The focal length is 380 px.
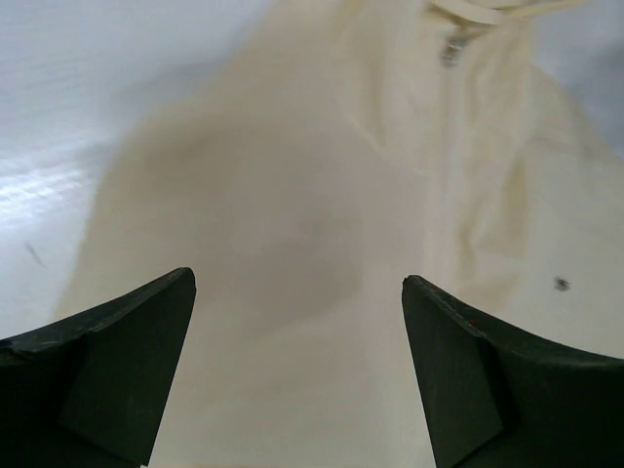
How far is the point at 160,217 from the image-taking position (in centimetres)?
23.1

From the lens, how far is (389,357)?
332 millimetres

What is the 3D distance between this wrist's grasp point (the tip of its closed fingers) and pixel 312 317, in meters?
0.14

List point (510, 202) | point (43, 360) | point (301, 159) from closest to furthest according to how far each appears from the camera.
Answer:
point (43, 360)
point (301, 159)
point (510, 202)

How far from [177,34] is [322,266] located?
17.1cm

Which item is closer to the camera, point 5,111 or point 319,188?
point 5,111

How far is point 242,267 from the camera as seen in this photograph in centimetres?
25.4

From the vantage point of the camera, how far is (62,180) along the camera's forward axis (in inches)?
8.22

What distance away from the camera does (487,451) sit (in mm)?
80

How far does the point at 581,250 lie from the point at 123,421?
46.4 cm

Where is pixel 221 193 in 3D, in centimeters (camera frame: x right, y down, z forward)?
(-5.7, -2.8, 24.0)

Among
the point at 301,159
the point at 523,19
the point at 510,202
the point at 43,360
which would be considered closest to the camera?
the point at 43,360

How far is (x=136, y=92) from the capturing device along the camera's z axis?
0.21 metres

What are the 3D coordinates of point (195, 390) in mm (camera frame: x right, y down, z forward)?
(-81, 107, 266)

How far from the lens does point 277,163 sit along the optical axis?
0.25 meters

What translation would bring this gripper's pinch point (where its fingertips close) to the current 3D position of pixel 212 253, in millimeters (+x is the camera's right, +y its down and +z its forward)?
(-58, -6, 95)

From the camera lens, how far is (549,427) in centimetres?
6.0

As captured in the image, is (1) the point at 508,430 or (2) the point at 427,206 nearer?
(1) the point at 508,430

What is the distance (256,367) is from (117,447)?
0.19m

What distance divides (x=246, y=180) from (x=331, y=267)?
3.48 inches

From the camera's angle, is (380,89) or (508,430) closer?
(508,430)

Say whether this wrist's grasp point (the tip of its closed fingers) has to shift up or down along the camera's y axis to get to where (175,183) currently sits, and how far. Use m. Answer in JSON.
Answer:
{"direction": "up", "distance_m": 0.049}

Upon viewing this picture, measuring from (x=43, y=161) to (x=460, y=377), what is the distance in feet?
0.74

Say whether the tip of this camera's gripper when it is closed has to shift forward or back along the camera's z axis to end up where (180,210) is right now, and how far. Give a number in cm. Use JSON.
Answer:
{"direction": "forward", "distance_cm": 8.5}

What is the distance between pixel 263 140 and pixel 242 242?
6.7 centimetres

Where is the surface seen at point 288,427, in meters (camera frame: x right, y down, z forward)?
(-0.019, 0.154, 0.308)

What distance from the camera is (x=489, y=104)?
0.30 meters
